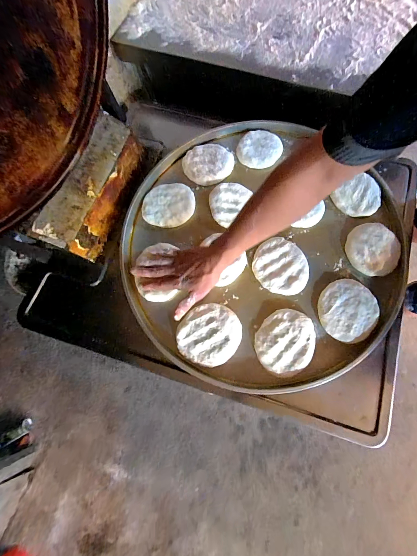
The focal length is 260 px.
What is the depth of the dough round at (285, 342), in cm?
48.5
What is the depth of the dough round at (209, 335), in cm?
49.6
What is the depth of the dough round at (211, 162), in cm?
60.3
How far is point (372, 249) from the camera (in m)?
0.523
